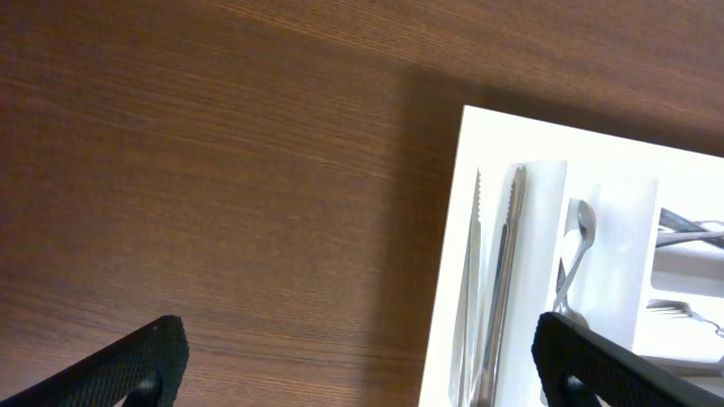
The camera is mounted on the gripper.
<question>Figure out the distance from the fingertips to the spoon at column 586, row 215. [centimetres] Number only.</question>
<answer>31.9</answer>
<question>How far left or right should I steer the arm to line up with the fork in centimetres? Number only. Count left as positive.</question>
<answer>-29.9</answer>
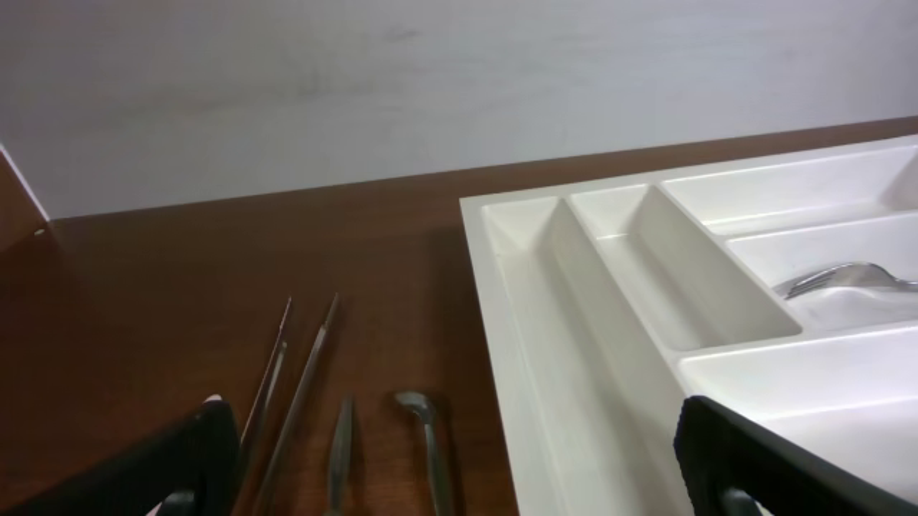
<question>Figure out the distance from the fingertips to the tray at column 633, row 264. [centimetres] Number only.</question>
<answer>34.2</answer>
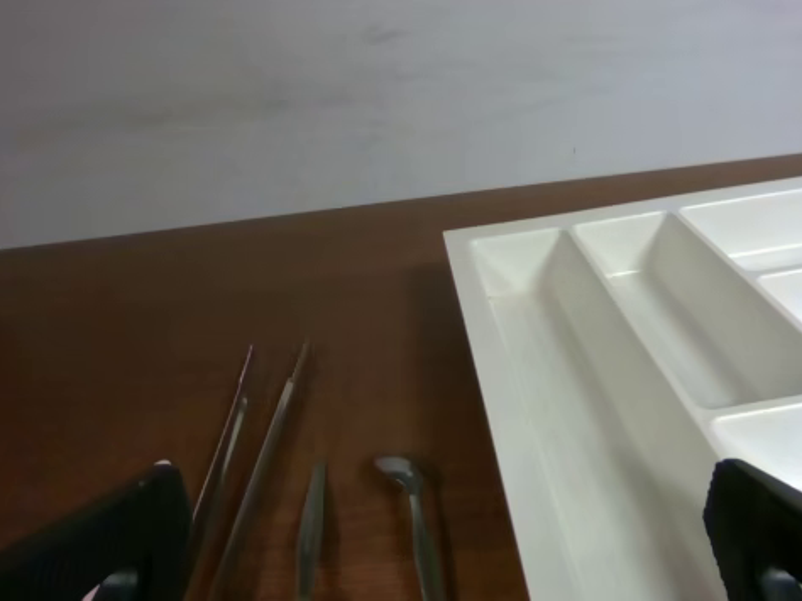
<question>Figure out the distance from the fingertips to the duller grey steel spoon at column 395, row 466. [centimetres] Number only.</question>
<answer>21.7</answer>
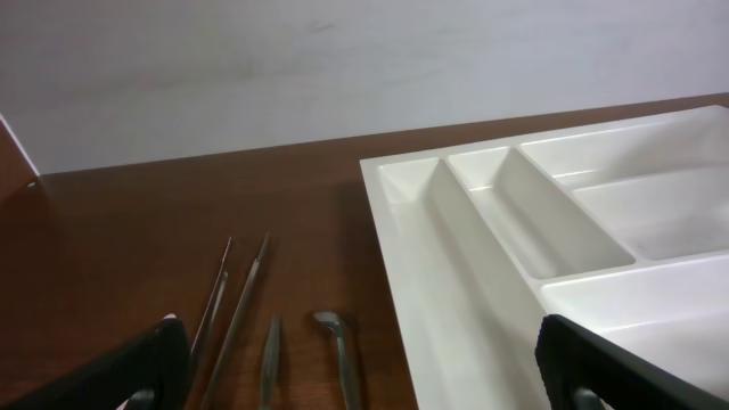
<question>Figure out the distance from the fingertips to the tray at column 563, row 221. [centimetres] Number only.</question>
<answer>30.0</answer>
